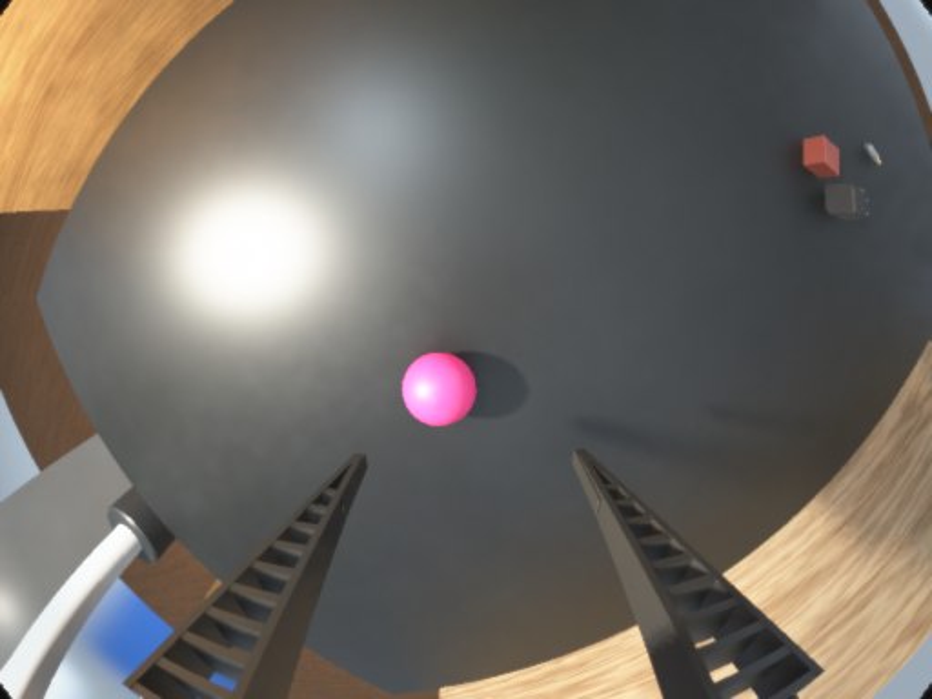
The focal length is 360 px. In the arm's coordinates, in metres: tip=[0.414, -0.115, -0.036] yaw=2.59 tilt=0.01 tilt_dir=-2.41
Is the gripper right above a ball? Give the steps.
Ball: at (439, 388)
Going straight down, the gripper lands at: (468, 397)
Gap right in the image ≈ -0.014 m
Gap up in the image ≈ 0.008 m
Image right, in the arm's axes = (cos(yaw), sin(yaw)) = (cos(2.59), sin(2.59)) = (-0.852, 0.524)
Image up, in the arm's axes = (-sin(yaw), cos(yaw)) = (-0.524, -0.852)
Move = gap right × image right + gap up × image up = -0.014 × (-0.852, 0.524) + 0.008 × (-0.524, -0.852) = (0.008, -0.014) m
Target = tip + move = (0.414, -0.115) + (0.008, -0.014) = (0.422, -0.129) m
Length of the move = √(0.008² + (-0.014)²) = 0.016 m
Lined up (within 0.02 m)? 0.016 < 0.02, so yes
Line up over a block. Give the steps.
Block: at (816, 159)
Going straight down, the gripper lands at: (468, 397)
Gap right in the image ≈ 0.277 m
Gap up in the image ≈ 0.172 m
Image right, in the arm's axes = (cos(yaw), sin(yaw)) = (cos(2.59), sin(2.59)) = (-0.852, 0.524)
Image up, in the arm's axes = (-sin(yaw), cos(yaw)) = (-0.524, -0.852)
Move = gap right × image right + gap up × image up = 0.277 × (-0.852, 0.524) + 0.172 × (-0.524, -0.852) = (-0.326, -0.001) m
Target = tip + move = (0.414, -0.115) + (-0.326, -0.001) = (0.088, -0.116) m
Length of the move = √((-0.326)² + (-0.001)²) = 0.326 m
Lined up before moving (within 0.02 m)? 0.326 ≥ 0.02, so no
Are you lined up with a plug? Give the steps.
Plug: at (838, 206)
Going straight down, the gripper lands at: (468, 397)
Gap right in the image ≈ 0.309 m
Gap up in the image ≈ 0.139 m
Image right, in the arm's axes = (cos(yaw), sin(yaw)) = (cos(2.59), sin(2.59)) = (-0.852, 0.524)
Image up, in the arm's axes = (-sin(yaw), cos(yaw)) = (-0.524, -0.852)
Move = gap right × image right + gap up × image up = 0.309 × (-0.852, 0.524) + 0.139 × (-0.524, -0.852) = (-0.336, 0.043) m
Target = tip + move = (0.414, -0.115) + (-0.336, 0.043) = (0.078, -0.072) m
Length of the move = √((-0.336)² + 0.043²) = 0.339 m
Lined up (within 0.02 m)? 0.339 ≥ 0.02, so no
